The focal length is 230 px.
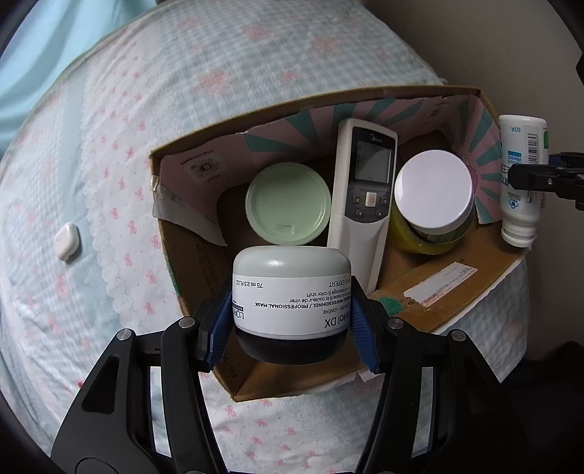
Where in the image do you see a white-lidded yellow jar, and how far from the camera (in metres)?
(433, 201), 0.148 metres

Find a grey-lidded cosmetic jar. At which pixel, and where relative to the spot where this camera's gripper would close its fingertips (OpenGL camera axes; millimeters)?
(292, 295), offset (0, 8, 51)

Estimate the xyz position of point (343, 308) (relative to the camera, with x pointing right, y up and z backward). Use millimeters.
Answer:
(21, -36, -88)

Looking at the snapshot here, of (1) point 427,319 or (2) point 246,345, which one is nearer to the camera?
(2) point 246,345

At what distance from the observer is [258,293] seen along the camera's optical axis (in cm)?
8.2

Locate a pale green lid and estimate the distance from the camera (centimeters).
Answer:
(288, 204), 17.9 centimeters

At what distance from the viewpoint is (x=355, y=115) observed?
6.15 inches

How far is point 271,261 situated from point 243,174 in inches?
5.07

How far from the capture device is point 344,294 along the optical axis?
0.292ft

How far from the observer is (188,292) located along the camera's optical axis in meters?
0.122

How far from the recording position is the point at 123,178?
0.220 metres

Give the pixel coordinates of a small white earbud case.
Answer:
(66, 241)

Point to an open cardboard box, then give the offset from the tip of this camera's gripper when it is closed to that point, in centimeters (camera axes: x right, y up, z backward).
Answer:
(189, 263), offset (-6.7, 0.9, -0.4)

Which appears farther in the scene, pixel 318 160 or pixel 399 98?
pixel 318 160

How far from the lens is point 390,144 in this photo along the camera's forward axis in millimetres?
169

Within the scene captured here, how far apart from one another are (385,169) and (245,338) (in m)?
0.160

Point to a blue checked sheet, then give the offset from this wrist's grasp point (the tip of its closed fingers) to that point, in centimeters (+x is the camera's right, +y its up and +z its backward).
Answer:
[109,146], offset (-25.4, 14.2, -9.2)

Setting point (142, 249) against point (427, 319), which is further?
point (142, 249)

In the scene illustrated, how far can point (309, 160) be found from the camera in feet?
0.711

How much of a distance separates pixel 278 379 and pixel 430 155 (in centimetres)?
20.3

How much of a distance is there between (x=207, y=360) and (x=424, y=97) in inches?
8.82

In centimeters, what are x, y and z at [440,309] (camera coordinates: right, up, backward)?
(10.6, -6.2, -12.7)

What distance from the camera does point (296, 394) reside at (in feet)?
0.358
